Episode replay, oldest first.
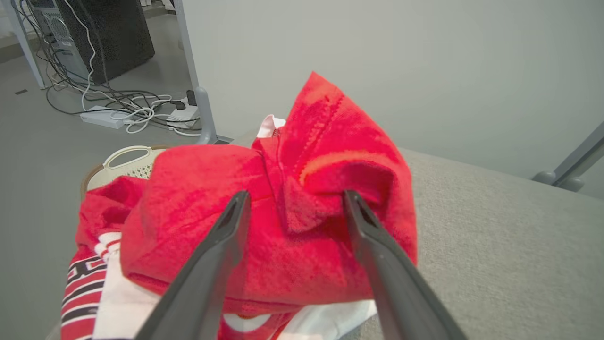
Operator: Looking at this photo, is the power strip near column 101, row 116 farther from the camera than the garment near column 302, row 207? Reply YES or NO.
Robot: YES
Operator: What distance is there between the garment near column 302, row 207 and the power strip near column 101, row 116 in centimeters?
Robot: 127.9
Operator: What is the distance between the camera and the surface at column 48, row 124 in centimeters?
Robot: 94.4
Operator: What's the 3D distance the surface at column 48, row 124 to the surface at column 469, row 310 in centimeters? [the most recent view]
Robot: 149.3
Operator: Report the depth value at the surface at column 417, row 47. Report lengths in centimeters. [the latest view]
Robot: 46.2
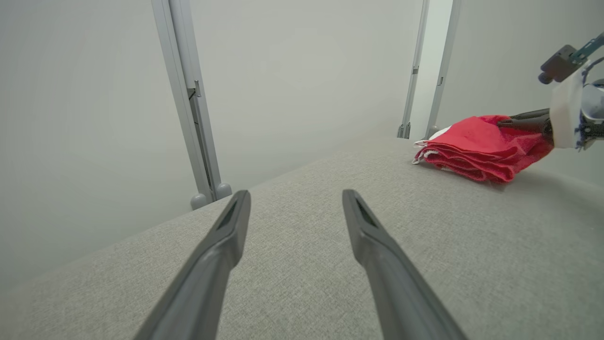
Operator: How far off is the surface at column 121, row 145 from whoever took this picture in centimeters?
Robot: 43.7
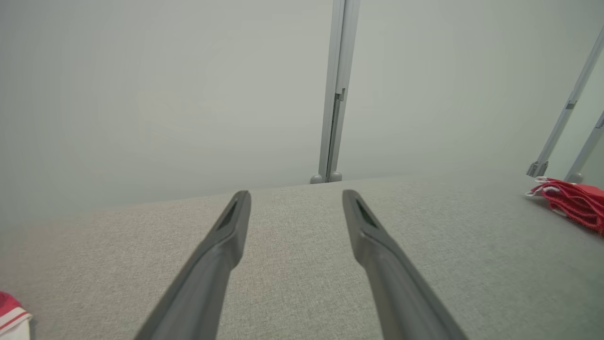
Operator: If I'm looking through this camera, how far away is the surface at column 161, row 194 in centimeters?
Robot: 63.7
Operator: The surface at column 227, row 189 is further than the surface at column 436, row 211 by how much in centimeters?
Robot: 32.8
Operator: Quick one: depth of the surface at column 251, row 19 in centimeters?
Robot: 51.0
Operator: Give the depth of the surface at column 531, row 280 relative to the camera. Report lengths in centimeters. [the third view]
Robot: 24.2
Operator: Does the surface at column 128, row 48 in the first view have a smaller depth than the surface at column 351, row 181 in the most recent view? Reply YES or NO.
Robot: NO
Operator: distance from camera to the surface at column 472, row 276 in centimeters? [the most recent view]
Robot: 24.4
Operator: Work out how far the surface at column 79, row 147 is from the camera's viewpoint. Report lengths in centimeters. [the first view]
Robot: 85.1
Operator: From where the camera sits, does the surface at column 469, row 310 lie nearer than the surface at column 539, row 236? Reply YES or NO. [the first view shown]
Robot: YES
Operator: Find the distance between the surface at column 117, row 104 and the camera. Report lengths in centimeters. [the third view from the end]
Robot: 105.9
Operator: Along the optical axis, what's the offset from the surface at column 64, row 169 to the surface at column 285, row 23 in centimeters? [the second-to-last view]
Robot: 20.6
